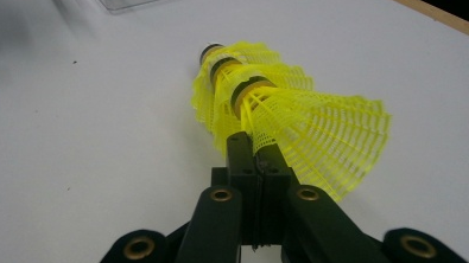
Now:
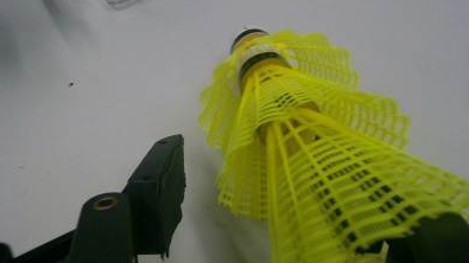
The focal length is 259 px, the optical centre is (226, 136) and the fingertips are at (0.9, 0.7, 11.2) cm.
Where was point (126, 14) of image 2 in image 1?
[121, 19]
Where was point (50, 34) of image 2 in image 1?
[57, 27]
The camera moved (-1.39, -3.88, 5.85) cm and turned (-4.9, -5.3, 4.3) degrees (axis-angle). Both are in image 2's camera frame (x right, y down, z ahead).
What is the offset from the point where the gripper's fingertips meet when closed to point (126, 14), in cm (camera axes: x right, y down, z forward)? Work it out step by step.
Same point in image 1: (121, 19)
Lens distortion: small
With the camera's turn undone = (121, 19) rotated by (4.9, 5.3, -4.3) degrees = (135, 3)
Shift in y = 3 - 14 = -11 px
Pixels from centre = 3 - 136 = -133 px
Depth = (focal length * move down - pixels from centre * move ahead) / shift = (259 * (-3.88) - (-133) * 5.85) / (-11) = (-1004.92 - (-778.05)) / (-11) = -226.87 / (-11) = 20.6 cm
Right of the camera = (x - centre x) * depth / focal length = (126 - 226) * 20.6 / 259 = -8.0 cm
Down from the camera = (y - centre y) * depth / focal length = (14 - 136) * 20.6 / 259 = -9.7 cm
From the fingertips = (right, down, depth) - fingertips = (-8.0, -9.7, 20.6) - (0.9, 0.7, 11.2) = (-8.9, -10.4, 9.4) cm
Is that point where the fingertips would close? no
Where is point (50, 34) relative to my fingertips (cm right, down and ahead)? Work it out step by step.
Same point in image 1: (57, 27)
Lens distortion: small
With the camera's turn undone = (57, 27) rotated by (4.9, 5.3, -4.3) degrees = (76, 19)
Shift in x = 76 - 50 = 26 px
Pixels from centre = 76 - 226 = -150 px
Depth = (focal length * move right - pixels from centre * move ahead) / shift = (259 * (-1.39) - (-150) * 5.85) / 26 = (-360.01 - (-877.5)) / 26 = 517.49 / 26 = 19.9 cm
Right of the camera ≈ -13.7 cm
Down from the camera ≈ -7.9 cm
From the fingertips = (right, down, depth) - fingertips = (-13.7, -7.9, 19.9) - (0.9, 0.7, 11.2) = (-14.6, -8.6, 8.7) cm
Is that point where the fingertips would close? no
